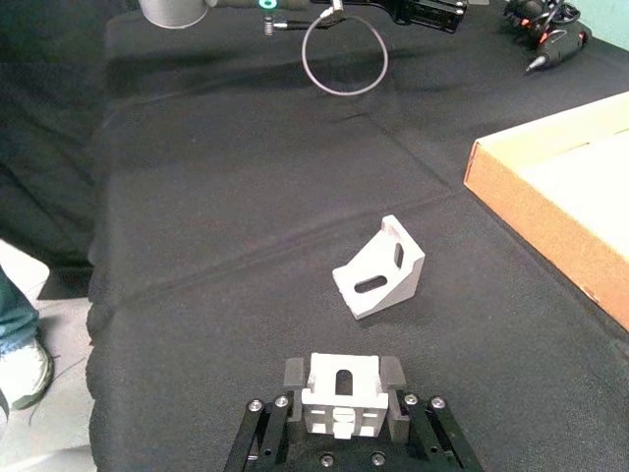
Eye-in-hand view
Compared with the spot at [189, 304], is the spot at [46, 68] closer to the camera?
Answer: No
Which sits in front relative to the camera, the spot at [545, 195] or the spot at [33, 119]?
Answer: spot at [545, 195]
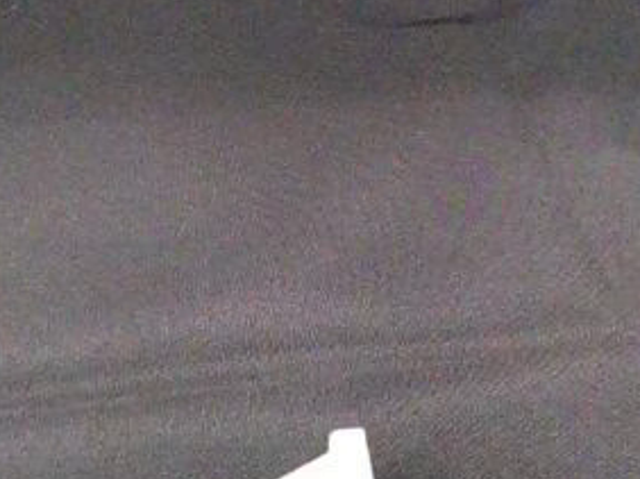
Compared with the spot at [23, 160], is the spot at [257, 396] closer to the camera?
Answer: Yes
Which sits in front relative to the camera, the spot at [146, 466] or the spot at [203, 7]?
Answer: spot at [146, 466]
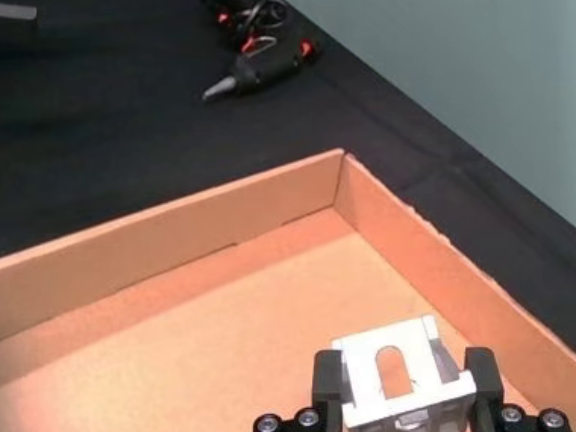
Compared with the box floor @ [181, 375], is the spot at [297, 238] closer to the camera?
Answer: No
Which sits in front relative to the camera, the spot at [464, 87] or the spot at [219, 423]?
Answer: spot at [219, 423]
